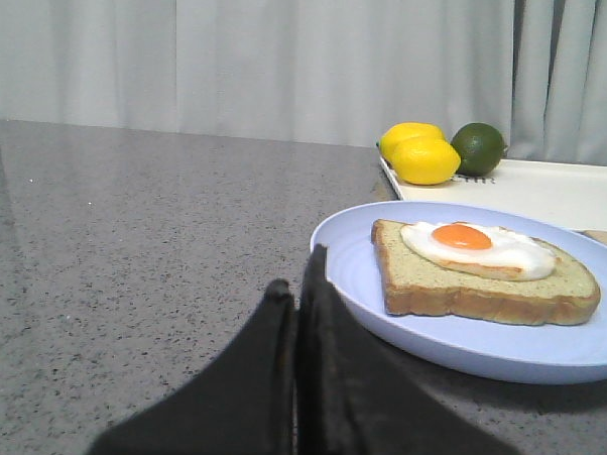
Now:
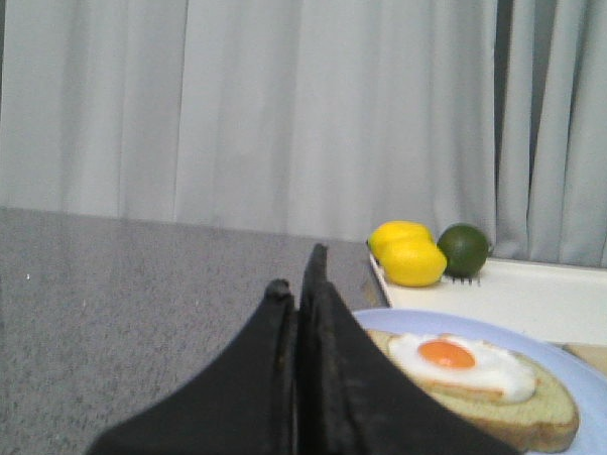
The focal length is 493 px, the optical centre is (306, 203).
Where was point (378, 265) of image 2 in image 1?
[389, 167]
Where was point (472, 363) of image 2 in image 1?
[489, 245]
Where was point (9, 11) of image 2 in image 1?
out of view
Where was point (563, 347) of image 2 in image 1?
[583, 233]
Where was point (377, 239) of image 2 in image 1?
[388, 141]
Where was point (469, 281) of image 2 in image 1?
[483, 180]
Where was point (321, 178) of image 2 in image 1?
[328, 79]
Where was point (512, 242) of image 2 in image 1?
[528, 143]
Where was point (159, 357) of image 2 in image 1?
[169, 248]
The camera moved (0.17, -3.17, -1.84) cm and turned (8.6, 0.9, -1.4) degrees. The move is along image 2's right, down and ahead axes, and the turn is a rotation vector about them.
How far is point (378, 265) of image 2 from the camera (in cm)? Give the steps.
In image 1: (389, 167)
Lens distortion: small
Corrected for the turn = (389, 167) rotated by (-8.6, -0.9, 1.4) degrees = (381, 243)
Parallax in y = 243 - 265 = -22 px
Pixels from centre = 243 - 203 = 40 px
Depth = (focal length * move down - pixels from centre * move ahead) / parallax = (493 * (-3.17) - 40 * (-1.84)) / (-22) = (-1562.81 - (-73.6)) / (-22) = -1489.21 / (-22) = 67.7 cm
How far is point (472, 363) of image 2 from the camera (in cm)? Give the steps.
In image 1: (489, 245)
Lens distortion: small
Corrected for the turn = (489, 245) rotated by (-8.6, -0.9, 1.4) degrees = (483, 325)
Parallax in y = 325 - 363 = -38 px
Pixels from centre = 325 - 203 = 122 px
Depth = (focal length * move down - pixels from centre * move ahead) / parallax = (493 * (-3.17) - 122 * (-1.84)) / (-38) = (-1562.81 - (-224.48)) / (-38) = -1338.33 / (-38) = 35.2 cm
